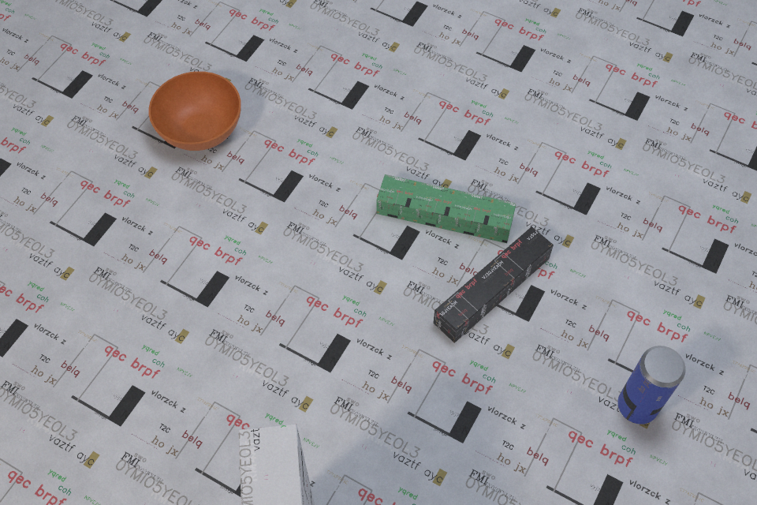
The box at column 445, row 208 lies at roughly 135 centimetres from the camera.
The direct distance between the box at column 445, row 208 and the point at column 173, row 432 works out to 48 centimetres.
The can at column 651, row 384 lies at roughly 112 centimetres from the camera.
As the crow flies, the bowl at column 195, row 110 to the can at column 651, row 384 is 79 centimetres.
